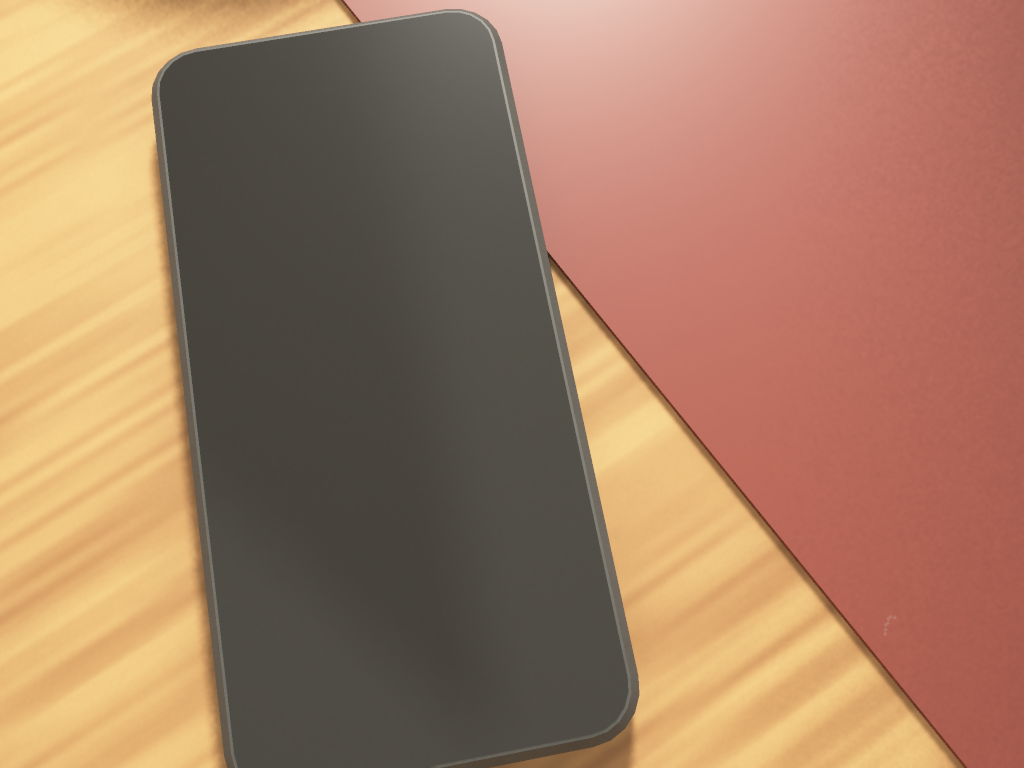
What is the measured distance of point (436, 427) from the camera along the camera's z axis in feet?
0.680

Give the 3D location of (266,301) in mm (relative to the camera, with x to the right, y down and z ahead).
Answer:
(-45, -15, 214)

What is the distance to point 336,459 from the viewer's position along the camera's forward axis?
0.674 ft

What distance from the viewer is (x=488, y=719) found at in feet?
0.632

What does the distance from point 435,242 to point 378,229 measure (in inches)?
0.43

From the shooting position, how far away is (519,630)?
0.197 metres

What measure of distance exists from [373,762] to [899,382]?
0.382 feet

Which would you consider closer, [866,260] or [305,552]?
[305,552]

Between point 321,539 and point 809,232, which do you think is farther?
point 809,232

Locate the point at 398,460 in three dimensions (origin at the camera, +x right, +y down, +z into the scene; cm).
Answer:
(-2.0, 1.3, 20.6)

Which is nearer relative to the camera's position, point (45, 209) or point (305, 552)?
point (305, 552)

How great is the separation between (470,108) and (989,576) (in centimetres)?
12.9

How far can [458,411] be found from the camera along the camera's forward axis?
0.208m

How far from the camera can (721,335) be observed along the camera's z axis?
0.727 feet

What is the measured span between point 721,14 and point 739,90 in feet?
0.059

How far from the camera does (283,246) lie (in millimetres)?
218

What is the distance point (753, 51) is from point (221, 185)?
0.361ft

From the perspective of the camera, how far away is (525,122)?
9.25 inches

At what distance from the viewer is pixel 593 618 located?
7.78 inches

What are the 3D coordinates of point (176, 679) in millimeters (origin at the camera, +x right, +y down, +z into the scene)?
(-58, 51, 203)

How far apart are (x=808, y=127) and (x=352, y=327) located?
0.100 metres
